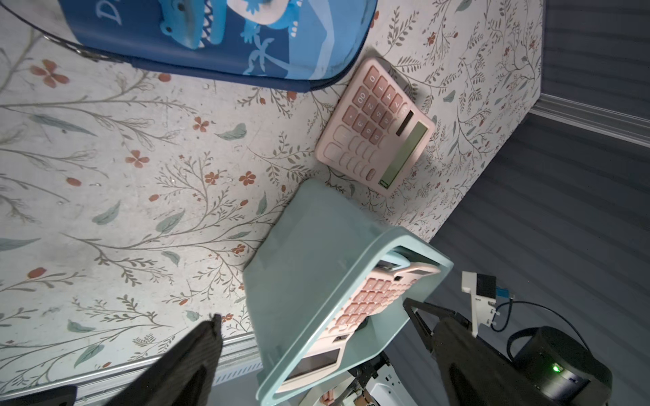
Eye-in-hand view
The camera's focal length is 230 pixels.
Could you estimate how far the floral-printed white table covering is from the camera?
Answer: roughly 19.2 cm
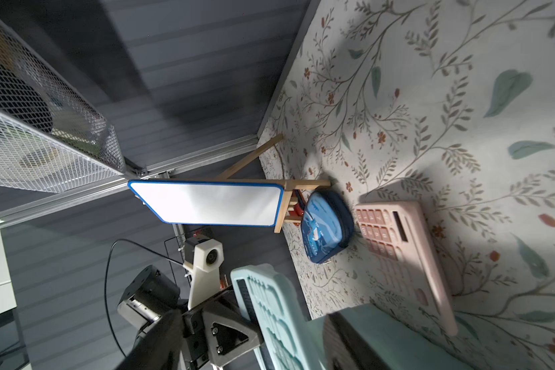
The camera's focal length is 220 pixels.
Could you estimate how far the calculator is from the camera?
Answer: roughly 26.1 cm
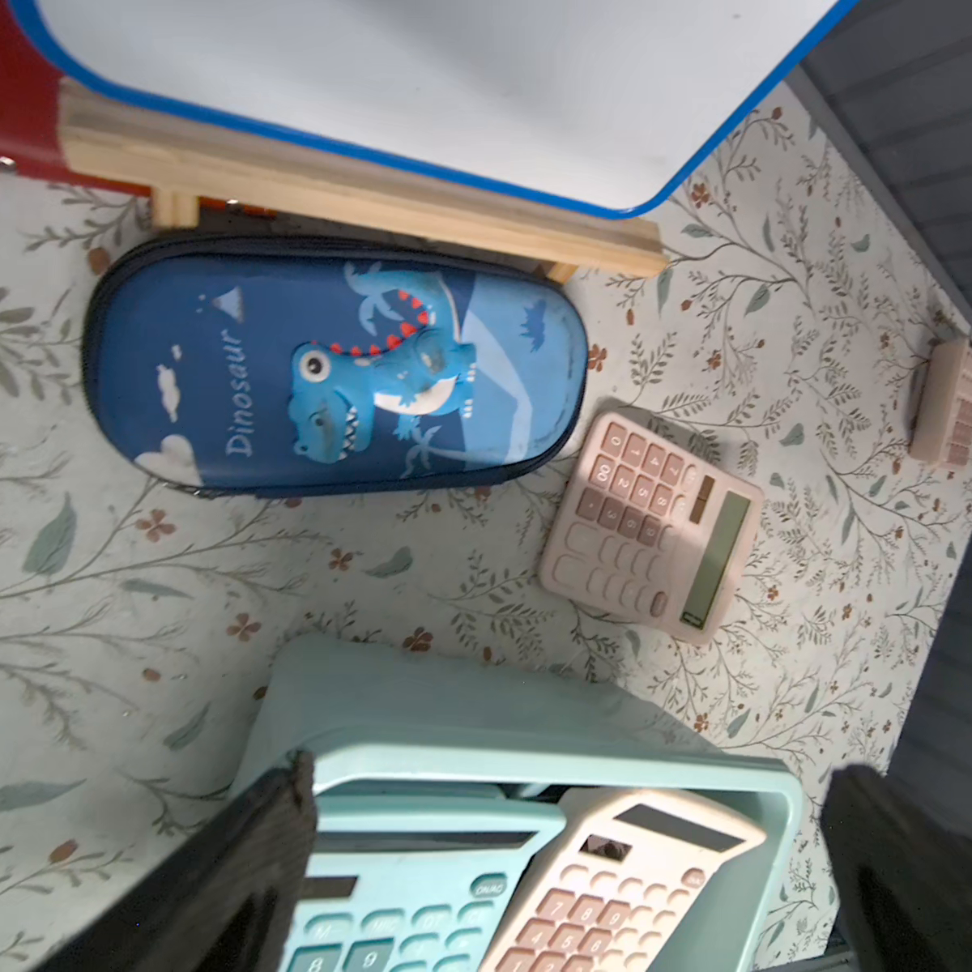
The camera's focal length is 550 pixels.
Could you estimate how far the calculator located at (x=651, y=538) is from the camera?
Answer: roughly 37.8 cm
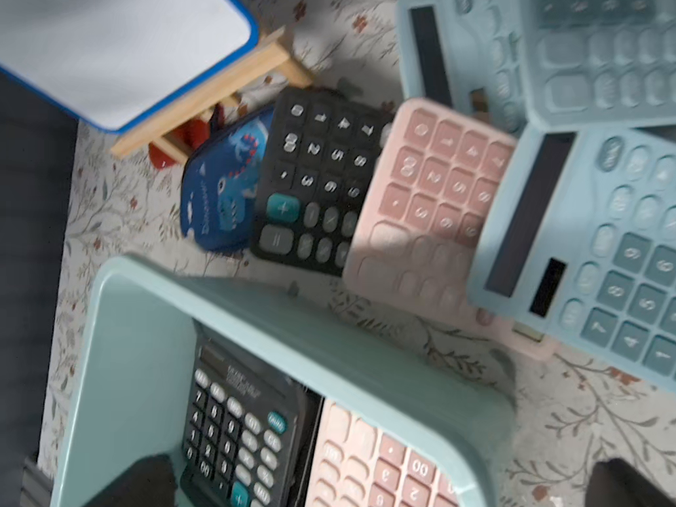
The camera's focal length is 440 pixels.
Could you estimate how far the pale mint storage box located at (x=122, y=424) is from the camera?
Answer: roughly 33.6 cm
